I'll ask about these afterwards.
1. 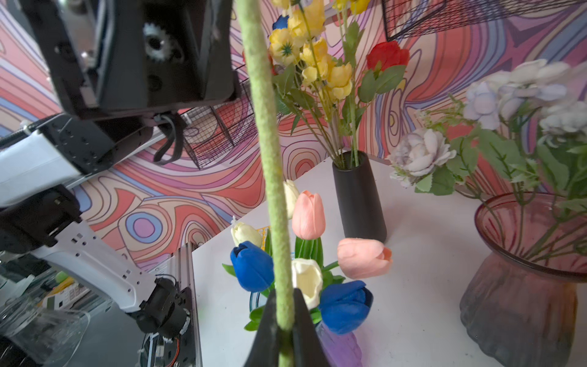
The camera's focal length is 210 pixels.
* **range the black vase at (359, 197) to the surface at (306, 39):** 0.280 metres
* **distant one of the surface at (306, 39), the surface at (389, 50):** The surface at (389, 50)
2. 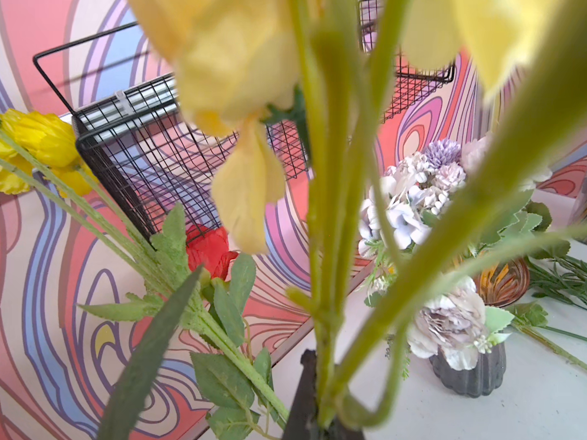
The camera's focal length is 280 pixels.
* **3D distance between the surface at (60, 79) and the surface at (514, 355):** 0.661 metres
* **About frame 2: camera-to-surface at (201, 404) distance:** 0.509 metres
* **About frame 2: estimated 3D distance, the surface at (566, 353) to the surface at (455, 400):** 0.173 metres
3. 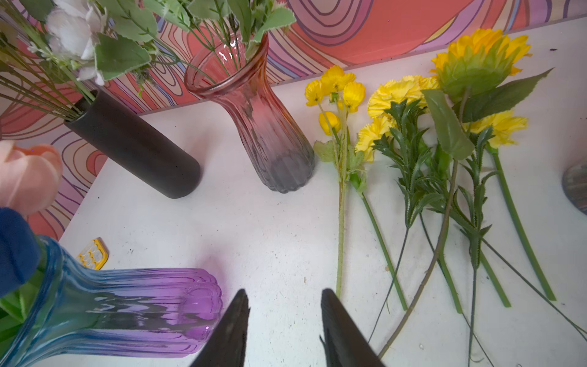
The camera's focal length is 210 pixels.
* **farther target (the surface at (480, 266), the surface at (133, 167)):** The surface at (133, 167)
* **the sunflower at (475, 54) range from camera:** 0.234 metres
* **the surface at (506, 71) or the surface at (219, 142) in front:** The surface at (506, 71)
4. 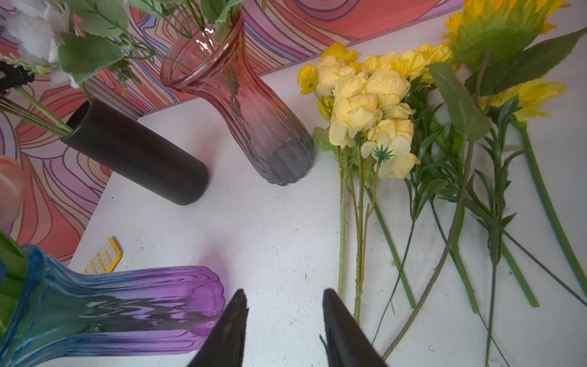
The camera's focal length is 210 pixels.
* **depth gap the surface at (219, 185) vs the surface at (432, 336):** 0.224 metres
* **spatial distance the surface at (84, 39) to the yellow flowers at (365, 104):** 0.277 metres
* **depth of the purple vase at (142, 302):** 0.228 metres
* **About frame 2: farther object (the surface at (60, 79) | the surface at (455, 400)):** The surface at (455, 400)
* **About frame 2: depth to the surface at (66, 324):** 0.367 metres
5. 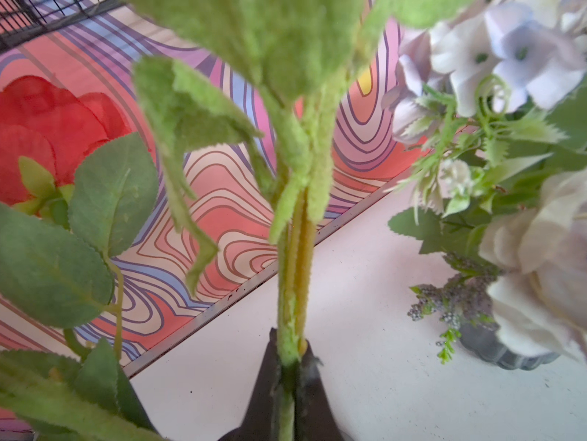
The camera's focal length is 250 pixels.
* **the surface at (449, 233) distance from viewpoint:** 0.127 metres
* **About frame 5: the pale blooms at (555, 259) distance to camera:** 0.073 metres
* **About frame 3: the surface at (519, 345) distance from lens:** 0.199 metres
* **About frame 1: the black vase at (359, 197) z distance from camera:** 0.419 metres
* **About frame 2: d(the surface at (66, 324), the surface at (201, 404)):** 0.259 metres
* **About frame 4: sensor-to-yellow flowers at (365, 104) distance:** 0.236 metres
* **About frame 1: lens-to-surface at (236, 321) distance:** 0.477 metres
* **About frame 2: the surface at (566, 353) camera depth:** 0.367 metres
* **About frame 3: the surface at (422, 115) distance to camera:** 0.341 metres
